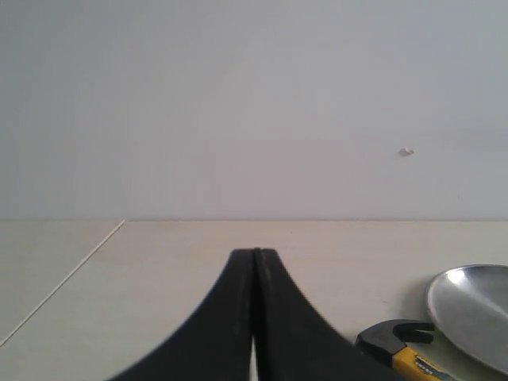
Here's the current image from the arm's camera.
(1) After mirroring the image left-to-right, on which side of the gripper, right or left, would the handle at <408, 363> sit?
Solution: left
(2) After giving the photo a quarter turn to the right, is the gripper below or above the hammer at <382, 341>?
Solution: above
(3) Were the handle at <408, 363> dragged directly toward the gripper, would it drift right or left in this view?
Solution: left
